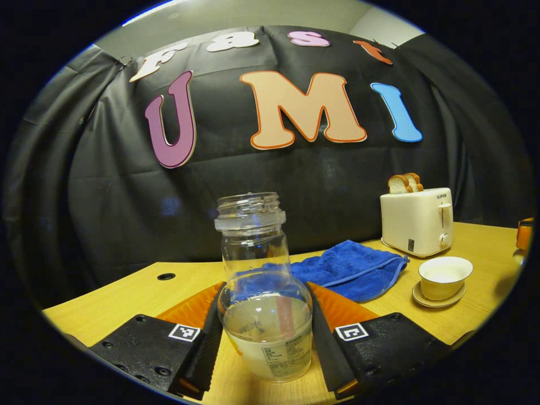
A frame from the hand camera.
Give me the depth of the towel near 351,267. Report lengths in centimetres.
27.2 cm
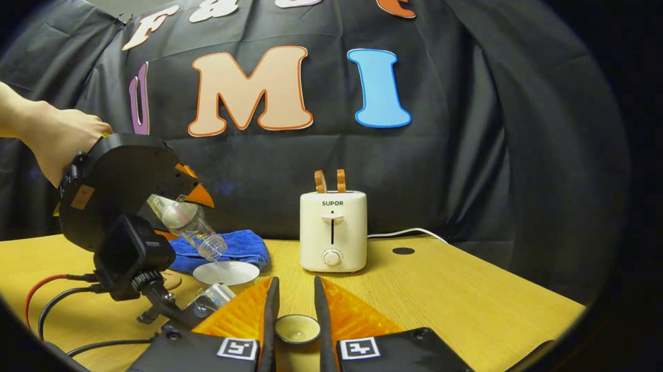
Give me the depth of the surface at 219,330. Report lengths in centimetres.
6.8 cm
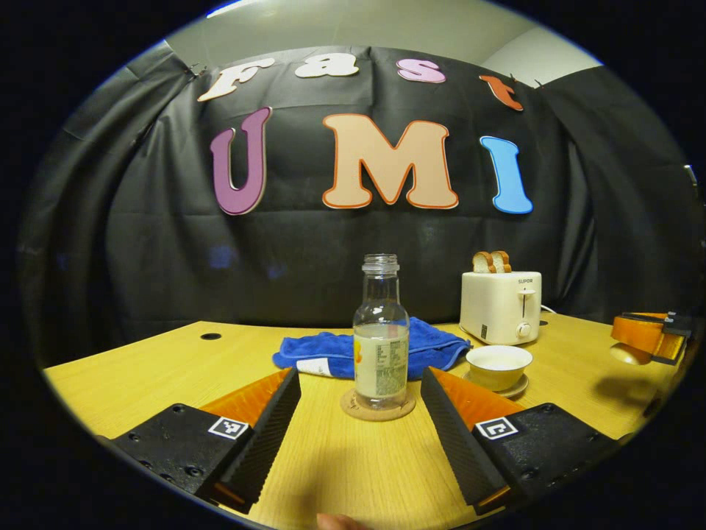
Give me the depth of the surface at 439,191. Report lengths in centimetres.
54.7 cm
